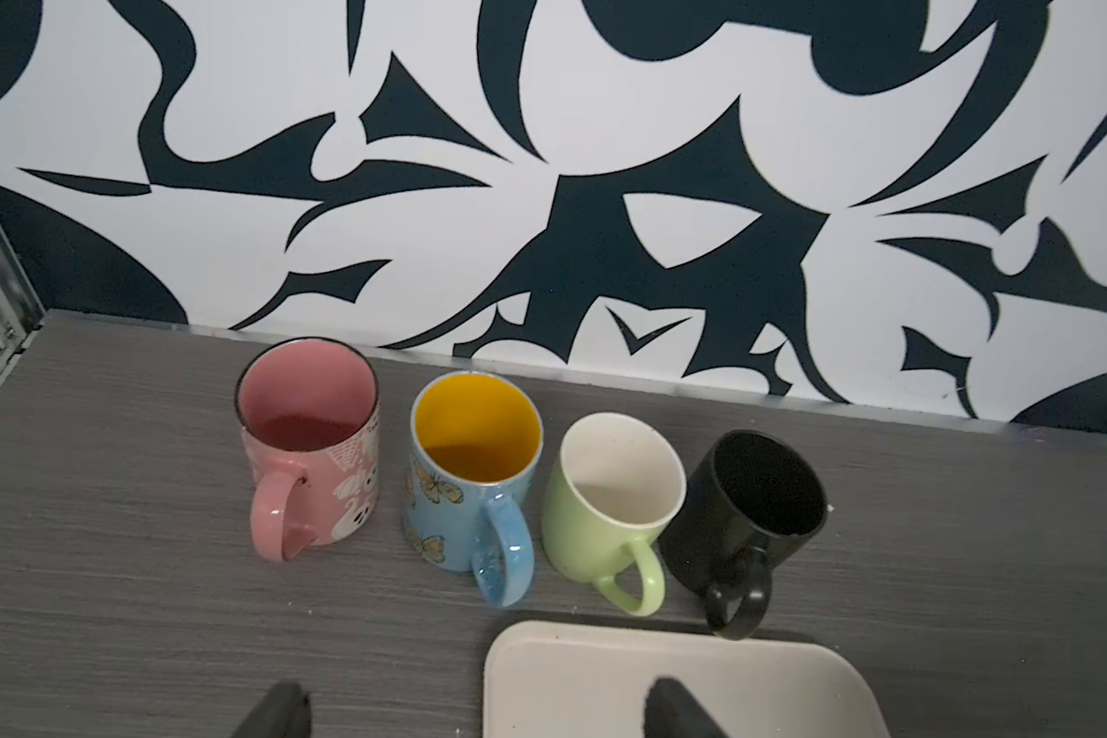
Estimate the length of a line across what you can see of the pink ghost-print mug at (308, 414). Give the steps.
Actual size ≈ 13.5 cm
Edge pixels: (300, 338), (324, 544)
Size in the image = sqrt((324 - 300)^2 + (544 - 338)^2) = 207 px
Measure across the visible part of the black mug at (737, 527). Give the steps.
Actual size ≈ 12.1 cm
Edge pixels: (695, 593), (790, 448)
Size in the image = sqrt((790 - 695)^2 + (593 - 448)^2) = 173 px
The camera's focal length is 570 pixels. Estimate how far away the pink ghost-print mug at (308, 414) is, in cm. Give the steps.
Depth = focal length * actual size / size in the image = 570 * 13.5 / 207 = 37.2 cm
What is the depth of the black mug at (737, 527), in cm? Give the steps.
Depth = focal length * actual size / size in the image = 570 * 12.1 / 173 = 39.9 cm
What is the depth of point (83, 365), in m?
0.488
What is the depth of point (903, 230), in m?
0.483
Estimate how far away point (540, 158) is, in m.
0.447
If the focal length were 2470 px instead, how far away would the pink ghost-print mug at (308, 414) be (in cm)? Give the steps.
Depth = focal length * actual size / size in the image = 2470 * 13.5 / 207 = 161.1 cm
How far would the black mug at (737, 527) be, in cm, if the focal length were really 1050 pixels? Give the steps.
Depth = focal length * actual size / size in the image = 1050 * 12.1 / 173 = 73.4 cm
